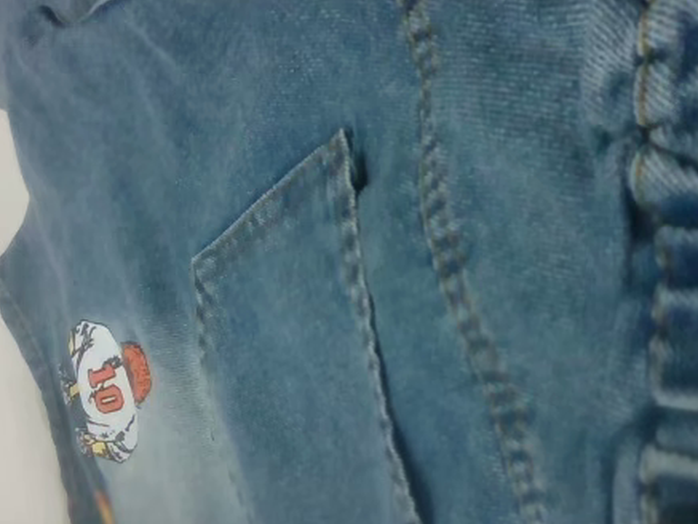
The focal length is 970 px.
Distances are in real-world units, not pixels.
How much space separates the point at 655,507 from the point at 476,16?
78 mm

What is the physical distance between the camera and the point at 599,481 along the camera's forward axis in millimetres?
155

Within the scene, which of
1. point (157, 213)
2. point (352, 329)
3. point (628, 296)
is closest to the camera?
point (628, 296)

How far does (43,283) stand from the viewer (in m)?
0.450

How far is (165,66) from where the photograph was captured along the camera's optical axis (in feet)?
0.849

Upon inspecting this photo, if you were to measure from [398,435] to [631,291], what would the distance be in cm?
8.5

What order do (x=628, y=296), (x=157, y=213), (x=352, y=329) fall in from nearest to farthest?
(x=628, y=296), (x=352, y=329), (x=157, y=213)

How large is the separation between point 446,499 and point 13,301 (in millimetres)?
373

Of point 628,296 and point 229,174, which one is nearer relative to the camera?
point 628,296

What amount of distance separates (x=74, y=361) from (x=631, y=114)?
0.350m

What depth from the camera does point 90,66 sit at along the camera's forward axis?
30.6 centimetres

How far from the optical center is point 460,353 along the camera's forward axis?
18.1cm

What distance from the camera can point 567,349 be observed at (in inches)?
6.08

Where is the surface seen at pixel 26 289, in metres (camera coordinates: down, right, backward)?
(0.014, -0.159, -0.487)

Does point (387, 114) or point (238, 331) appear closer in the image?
point (387, 114)

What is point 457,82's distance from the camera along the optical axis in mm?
159

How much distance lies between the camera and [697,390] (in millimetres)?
127

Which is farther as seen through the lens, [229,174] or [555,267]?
[229,174]

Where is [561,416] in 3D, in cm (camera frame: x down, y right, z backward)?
(2.6, 3.5, -16.0)

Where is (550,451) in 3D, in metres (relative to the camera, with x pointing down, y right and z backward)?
(0.033, 0.035, -0.166)

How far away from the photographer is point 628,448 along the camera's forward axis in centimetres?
14.3

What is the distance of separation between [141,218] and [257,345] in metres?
0.076

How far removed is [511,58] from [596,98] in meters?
0.018
